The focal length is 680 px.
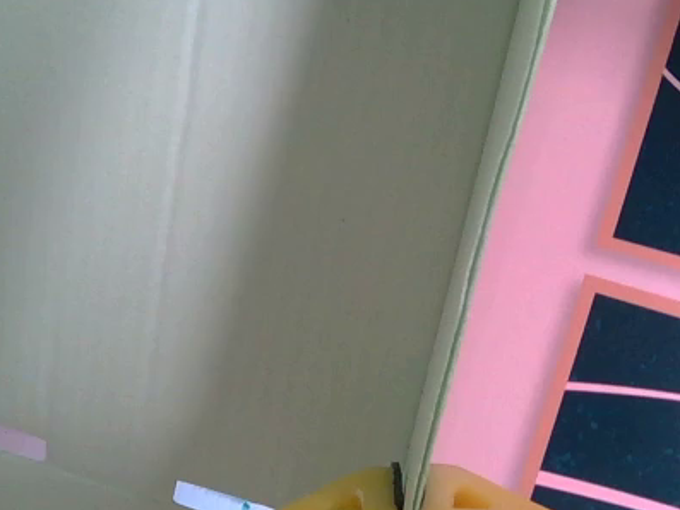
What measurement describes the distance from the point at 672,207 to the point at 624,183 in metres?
0.038

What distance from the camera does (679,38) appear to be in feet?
1.598

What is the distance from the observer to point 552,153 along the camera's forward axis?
20.07 inches

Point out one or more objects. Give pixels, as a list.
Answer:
- upright panel (187, 149)

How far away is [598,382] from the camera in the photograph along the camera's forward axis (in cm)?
48.3

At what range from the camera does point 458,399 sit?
514 mm

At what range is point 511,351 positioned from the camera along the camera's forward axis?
505mm

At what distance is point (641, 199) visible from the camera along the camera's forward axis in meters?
0.485

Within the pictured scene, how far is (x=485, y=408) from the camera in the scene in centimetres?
50.8

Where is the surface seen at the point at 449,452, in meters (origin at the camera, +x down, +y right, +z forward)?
(0.152, 0.085, 0.514)

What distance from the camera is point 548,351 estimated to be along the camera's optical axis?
1.629 feet

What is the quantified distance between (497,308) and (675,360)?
13.2 cm

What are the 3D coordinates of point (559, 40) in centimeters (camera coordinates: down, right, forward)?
(-16.8, 17.1, 51.6)

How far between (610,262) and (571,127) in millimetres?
108

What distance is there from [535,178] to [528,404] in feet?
0.564
